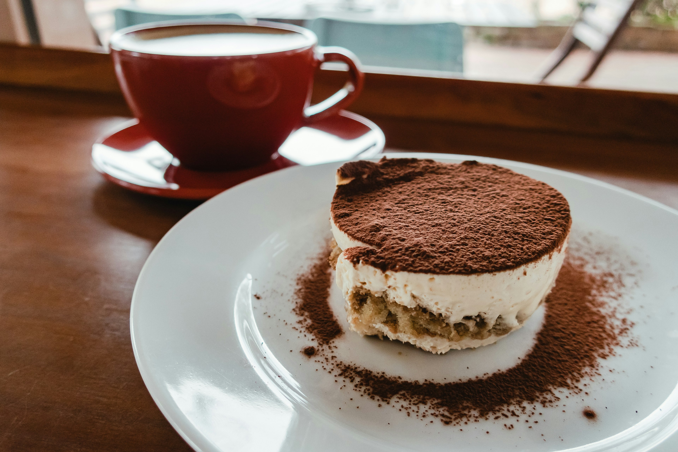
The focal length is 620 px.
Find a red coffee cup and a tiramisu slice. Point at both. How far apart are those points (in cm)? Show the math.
Red coffee cup: pixel (224, 86), depth ≈ 28.0 cm
Tiramisu slice: pixel (444, 250), depth ≈ 22.9 cm
Gap in the image plane ≈ 11.5 cm
Depth gap = 28.0 - 22.9 = 5.1 cm
Total distance = sqrt(gap in the image plane^2 + depth gap^2) = sqrt(11.5^2 + 5.1^2) = 12.6 cm
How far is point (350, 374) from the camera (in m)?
0.216
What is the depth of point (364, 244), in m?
0.235
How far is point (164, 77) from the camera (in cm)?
27.6
